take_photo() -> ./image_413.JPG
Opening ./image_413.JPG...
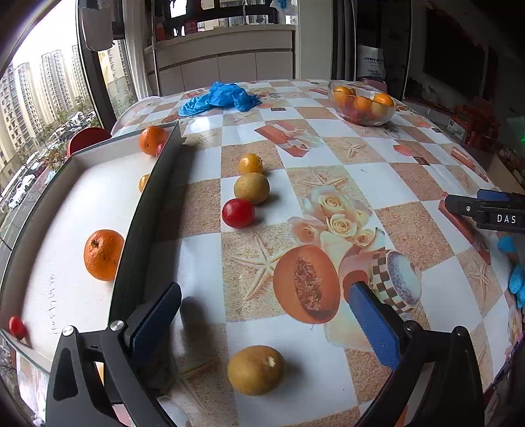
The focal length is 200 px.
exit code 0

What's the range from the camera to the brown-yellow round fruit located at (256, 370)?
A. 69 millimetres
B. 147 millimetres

A

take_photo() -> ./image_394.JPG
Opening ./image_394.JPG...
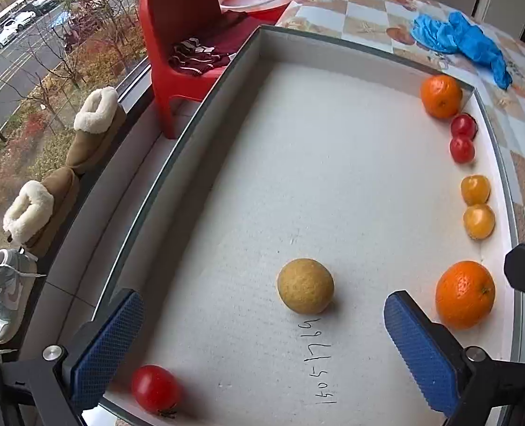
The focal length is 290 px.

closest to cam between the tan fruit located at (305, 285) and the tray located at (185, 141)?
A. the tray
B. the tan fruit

B

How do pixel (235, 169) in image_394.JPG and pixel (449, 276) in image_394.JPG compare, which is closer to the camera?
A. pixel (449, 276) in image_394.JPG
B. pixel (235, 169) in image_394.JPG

A

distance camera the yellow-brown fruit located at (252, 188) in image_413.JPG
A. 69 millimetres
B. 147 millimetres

B

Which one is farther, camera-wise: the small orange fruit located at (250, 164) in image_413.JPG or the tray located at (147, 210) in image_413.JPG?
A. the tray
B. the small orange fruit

B

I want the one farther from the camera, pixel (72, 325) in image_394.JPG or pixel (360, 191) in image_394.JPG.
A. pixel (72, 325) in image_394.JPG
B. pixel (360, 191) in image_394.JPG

A

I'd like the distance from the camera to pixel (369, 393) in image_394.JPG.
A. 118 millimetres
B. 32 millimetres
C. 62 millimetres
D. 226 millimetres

A

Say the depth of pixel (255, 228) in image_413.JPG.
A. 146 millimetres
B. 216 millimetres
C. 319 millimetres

A

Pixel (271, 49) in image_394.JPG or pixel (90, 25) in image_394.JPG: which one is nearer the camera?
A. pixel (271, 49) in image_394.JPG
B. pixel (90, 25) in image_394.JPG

A

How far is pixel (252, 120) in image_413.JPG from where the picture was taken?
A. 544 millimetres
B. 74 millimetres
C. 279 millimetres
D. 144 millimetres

C

